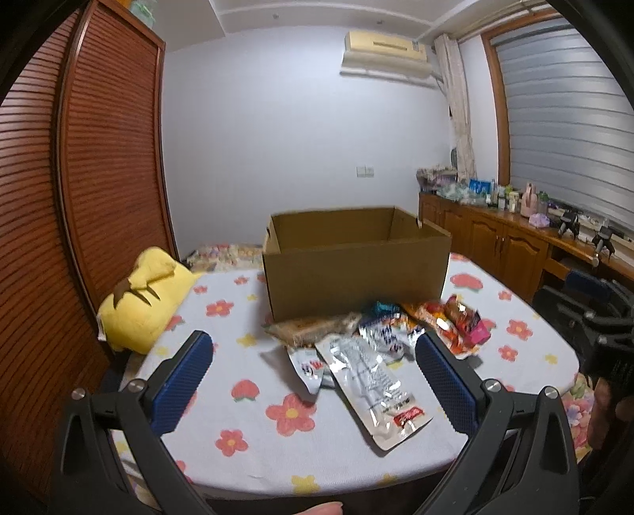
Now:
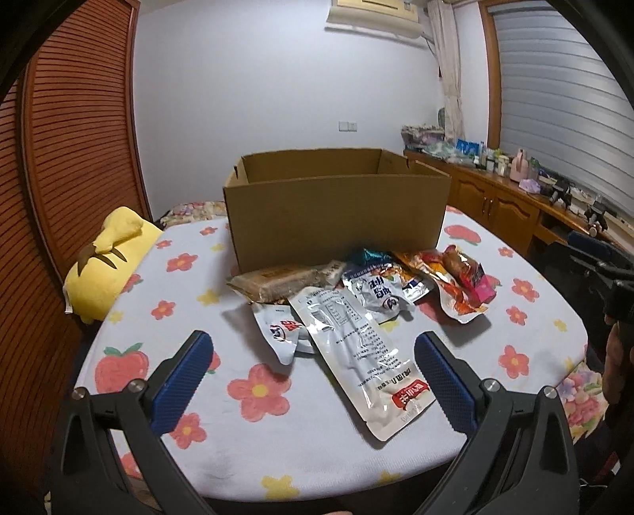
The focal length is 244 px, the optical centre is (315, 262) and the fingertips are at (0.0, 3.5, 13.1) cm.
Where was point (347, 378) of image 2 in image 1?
[360, 404]
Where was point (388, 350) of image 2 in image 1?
[393, 384]
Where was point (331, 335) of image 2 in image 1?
[348, 372]
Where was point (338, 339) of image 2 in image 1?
[353, 375]
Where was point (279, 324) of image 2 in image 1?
[308, 363]
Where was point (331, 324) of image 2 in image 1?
[348, 364]
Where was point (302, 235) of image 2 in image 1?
[326, 292]
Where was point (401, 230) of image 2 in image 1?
[410, 285]
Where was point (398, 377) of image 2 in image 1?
[399, 404]
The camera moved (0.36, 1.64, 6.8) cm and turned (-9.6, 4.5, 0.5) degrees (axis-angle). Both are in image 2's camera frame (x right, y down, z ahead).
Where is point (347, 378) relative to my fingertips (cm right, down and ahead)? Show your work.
In image 1: (360, 404)
Lens distortion: too large to triangulate
Estimated depth ≈ 17.7 cm
Right of the camera ≈ 2.5 cm
Down from the camera ≈ 9.2 cm
Offset = (right, down, depth) − fingertips = (2.5, 9.2, 17.7) − (0.0, 3.5, 13.1) = (2.5, 5.7, 4.6) cm
If I closed now, would that point be between the fingertips? no
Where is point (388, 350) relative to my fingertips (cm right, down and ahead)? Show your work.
In image 1: (393, 384)
Lens distortion: too large to triangulate
Estimated depth ≈ 20.1 cm
Right of the camera ≈ 6.5 cm
Down from the camera ≈ 7.9 cm
Offset = (right, down, depth) − fingertips = (6.5, 7.9, 20.1) − (0.0, 3.5, 13.1) = (6.5, 4.4, 7.0) cm
If I closed now, would that point be between the fingertips? no
